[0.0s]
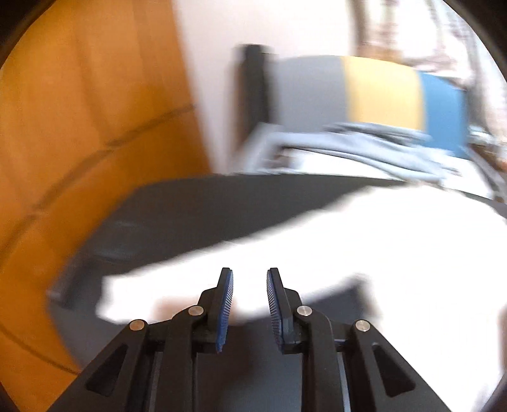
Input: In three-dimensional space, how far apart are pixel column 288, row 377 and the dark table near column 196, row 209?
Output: ~14.2 in
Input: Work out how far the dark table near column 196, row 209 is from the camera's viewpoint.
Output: ~16.4 in
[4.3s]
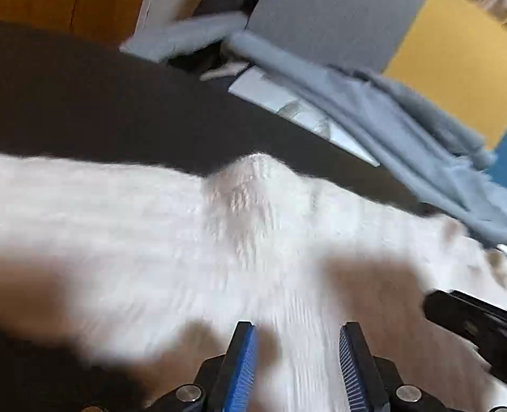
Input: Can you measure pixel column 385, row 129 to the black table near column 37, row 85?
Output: ~22.9 in
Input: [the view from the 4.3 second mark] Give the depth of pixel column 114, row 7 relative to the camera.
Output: ~37.4 in
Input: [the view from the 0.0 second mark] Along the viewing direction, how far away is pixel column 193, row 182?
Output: ~20.4 in
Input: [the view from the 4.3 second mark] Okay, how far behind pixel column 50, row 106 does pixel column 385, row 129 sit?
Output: ~15.1 in
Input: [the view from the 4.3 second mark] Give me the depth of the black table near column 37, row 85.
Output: ~9.0 in
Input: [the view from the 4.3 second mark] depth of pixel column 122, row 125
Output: ~8.8 in
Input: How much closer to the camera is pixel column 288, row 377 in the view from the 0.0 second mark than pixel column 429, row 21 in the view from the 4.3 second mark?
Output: 20.3 in
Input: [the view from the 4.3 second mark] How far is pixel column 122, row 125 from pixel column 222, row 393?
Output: ~8.1 in
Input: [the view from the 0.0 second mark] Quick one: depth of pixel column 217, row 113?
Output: ~46.3 in
